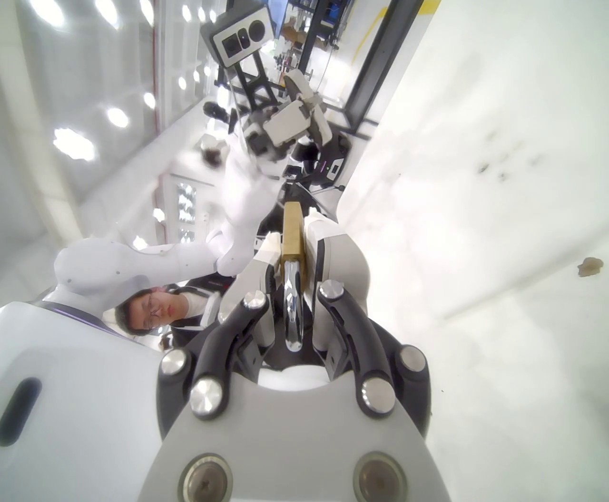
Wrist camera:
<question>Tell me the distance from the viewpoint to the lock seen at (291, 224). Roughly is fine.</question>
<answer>The lock seen at (291, 224) lies at roughly 13 cm from the camera.</answer>
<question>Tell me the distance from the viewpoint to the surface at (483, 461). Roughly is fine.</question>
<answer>The surface at (483, 461) lies at roughly 15 cm from the camera.</answer>
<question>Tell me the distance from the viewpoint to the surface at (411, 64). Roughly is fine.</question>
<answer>The surface at (411, 64) lies at roughly 39 cm from the camera.</answer>
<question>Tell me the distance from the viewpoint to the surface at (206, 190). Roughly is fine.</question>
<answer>The surface at (206, 190) lies at roughly 487 cm from the camera.</answer>
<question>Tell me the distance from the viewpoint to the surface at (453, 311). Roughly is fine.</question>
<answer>The surface at (453, 311) lies at roughly 21 cm from the camera.</answer>
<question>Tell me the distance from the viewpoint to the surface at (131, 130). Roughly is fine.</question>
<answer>The surface at (131, 130) lies at roughly 366 cm from the camera.</answer>
